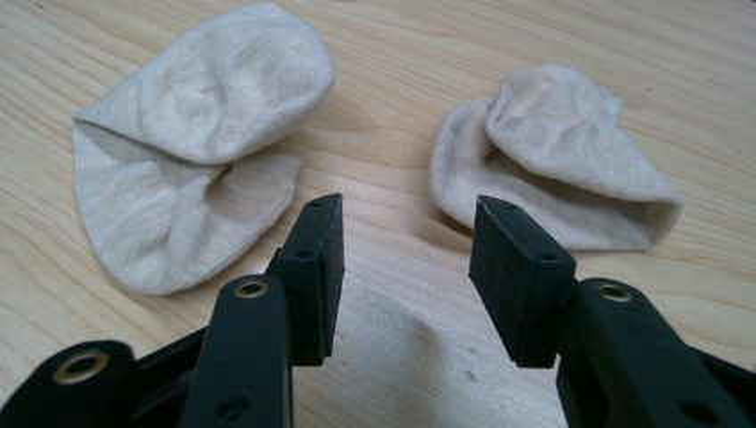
Q1. If something struck the larger sock near (191,134) on its left as seen in the photo, would the larger sock near (191,134) move toward the edge or the middle of the frame?
A) the edge B) the middle
A1. B

Q2. If a robot misplaced the larger sock near (191,134) onto the smaller sock near (557,161)'s location, which direction in the image fixes it, right or left?
A) left B) right
A2. A

